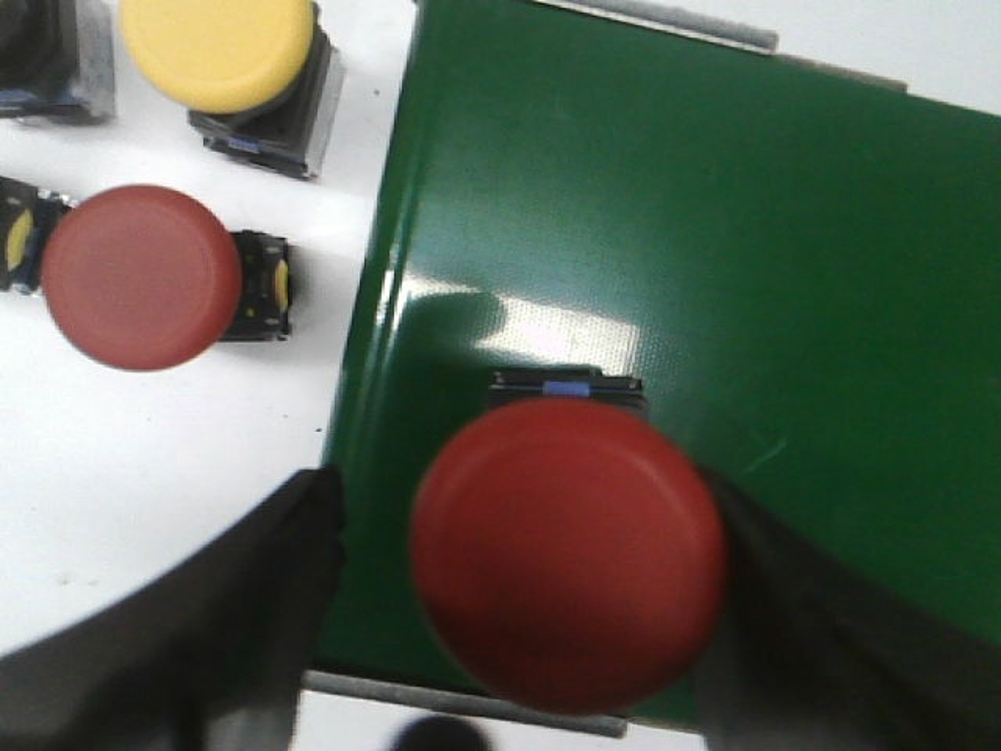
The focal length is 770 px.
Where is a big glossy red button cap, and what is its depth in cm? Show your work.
Pixel: (568, 548)
Edge pixels: (567, 399), (567, 712)
Span in the image = 712 − 399 = 313 px
True span ≈ 4.0 cm
Depth = focal length × true span / span in the image = 770 × 4.0 / 313 = 9.8 cm
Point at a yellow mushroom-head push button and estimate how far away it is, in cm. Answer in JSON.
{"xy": [255, 71], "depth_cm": 15.8}
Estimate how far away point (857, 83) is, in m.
0.174
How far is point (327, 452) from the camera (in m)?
0.169
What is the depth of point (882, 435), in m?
0.176
